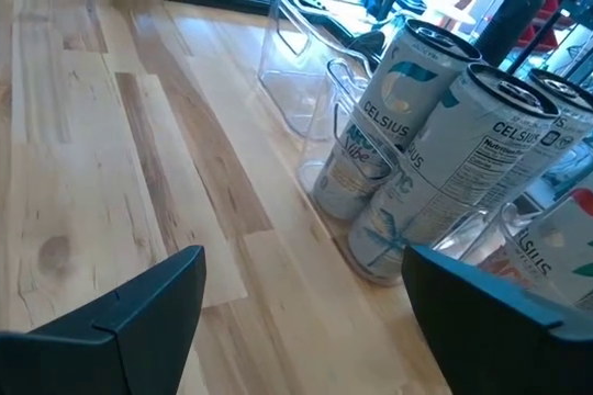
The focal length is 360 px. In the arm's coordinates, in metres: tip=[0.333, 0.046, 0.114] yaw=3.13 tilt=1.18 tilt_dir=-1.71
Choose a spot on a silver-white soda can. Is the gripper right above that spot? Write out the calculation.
Silver-white soda can: at (492, 116)
Where the gripper would land: (230, 393)
Gap right in the image ≈ 0.102 m
Gap up in the image ≈ 0.096 m
Image right, in the arm's axes = (cos(yaw), sin(yaw)) = (cos(3.13), sin(3.13)) = (-1.000, 0.012)
Image up, in the arm's axes = (-sin(yaw), cos(yaw)) = (-0.012, -1.000)
Move = gap right × image right + gap up × image up = 0.102 × (-1.000, 0.012) + 0.096 × (-0.012, -1.000) = (-0.103, -0.095) m
New position = tip + move = (0.333, 0.046) + (-0.103, -0.095) = (0.230, -0.049) m
Distance to move = √((-0.103)² + (-0.095)²) = 0.140 m
Lined up (within 0.02 m)? 0.140 ≥ 0.02, so no
